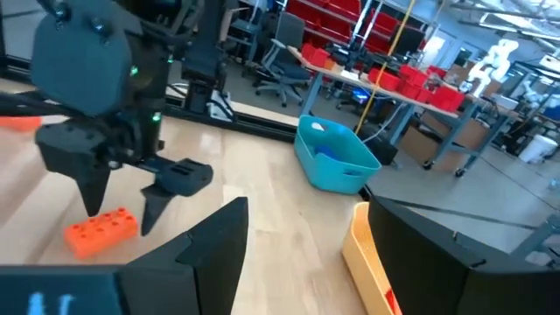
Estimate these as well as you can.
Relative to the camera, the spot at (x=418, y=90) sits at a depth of 2.57 m.
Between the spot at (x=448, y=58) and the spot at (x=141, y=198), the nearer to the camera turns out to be the spot at (x=141, y=198).
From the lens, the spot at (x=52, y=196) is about 0.34 m away.
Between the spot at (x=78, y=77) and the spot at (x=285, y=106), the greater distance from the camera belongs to the spot at (x=285, y=106).
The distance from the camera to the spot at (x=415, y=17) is 4.47 m.
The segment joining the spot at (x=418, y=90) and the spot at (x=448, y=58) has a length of 2.57 m.
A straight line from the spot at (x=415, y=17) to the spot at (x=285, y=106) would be 2.85 m long.
